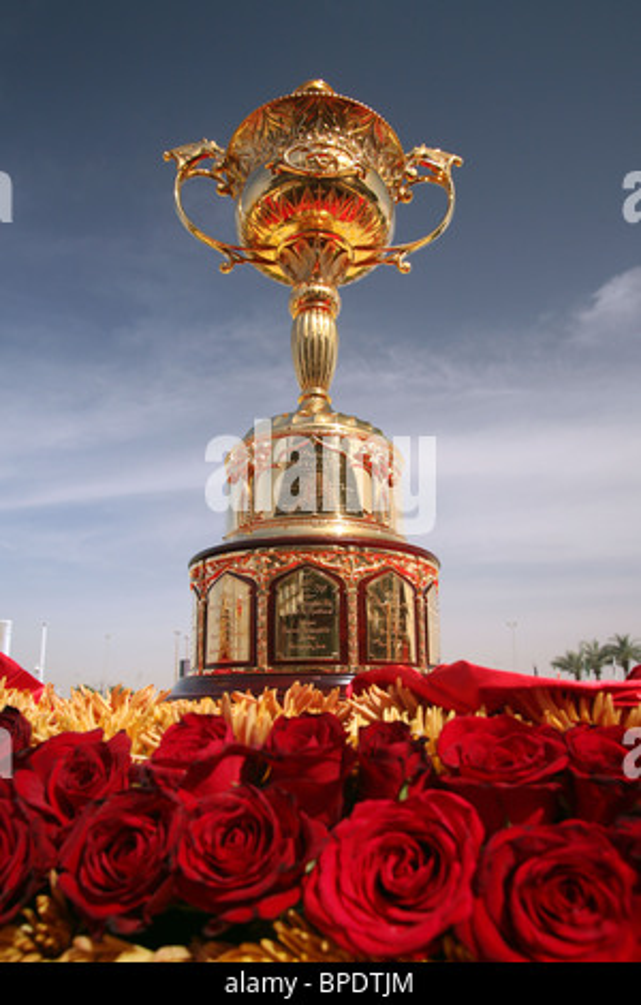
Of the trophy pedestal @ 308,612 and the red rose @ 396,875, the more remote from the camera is the trophy pedestal.
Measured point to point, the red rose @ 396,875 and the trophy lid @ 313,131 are 883 millimetres apart.
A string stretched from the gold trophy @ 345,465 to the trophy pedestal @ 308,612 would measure 162 millimetres.
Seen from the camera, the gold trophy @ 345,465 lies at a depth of 977 millimetres.
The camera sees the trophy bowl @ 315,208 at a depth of 1031 millimetres.
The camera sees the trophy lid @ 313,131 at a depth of 1046 millimetres.
